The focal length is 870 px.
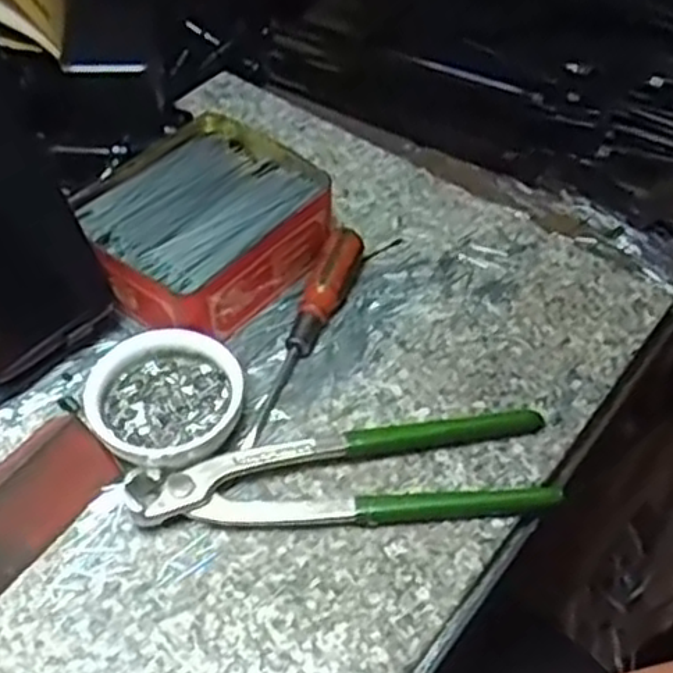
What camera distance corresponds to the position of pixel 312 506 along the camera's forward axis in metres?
0.406

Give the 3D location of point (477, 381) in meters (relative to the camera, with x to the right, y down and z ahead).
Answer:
(0.076, 0.024, 0.462)

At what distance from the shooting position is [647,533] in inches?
35.87

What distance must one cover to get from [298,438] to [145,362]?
87 mm

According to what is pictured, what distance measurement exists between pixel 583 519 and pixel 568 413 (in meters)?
0.508

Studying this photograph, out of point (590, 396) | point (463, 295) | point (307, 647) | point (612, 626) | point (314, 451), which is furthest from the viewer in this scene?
point (612, 626)

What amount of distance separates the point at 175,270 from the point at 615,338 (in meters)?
0.243

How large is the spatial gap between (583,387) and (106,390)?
24.6 centimetres

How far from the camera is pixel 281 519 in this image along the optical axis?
400 mm

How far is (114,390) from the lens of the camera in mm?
440

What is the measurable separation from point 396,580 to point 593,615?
0.641 metres

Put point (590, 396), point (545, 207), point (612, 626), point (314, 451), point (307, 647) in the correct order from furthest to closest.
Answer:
point (612, 626) > point (545, 207) > point (590, 396) > point (314, 451) > point (307, 647)

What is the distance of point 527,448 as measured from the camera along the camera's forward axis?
1.417 ft

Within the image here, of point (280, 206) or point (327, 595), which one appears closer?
point (327, 595)

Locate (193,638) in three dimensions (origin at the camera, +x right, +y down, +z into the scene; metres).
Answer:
(-0.061, 0.129, 0.367)

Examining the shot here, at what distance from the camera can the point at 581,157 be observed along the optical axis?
0.599 metres

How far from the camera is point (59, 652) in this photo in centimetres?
36.5

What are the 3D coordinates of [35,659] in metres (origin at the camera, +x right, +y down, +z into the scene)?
(-0.125, 0.135, 0.363)

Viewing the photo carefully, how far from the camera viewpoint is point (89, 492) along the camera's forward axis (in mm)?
410

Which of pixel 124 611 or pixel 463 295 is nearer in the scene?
pixel 124 611

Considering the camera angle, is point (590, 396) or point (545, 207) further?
point (545, 207)

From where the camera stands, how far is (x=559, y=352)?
475 millimetres

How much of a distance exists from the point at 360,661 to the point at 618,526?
620mm
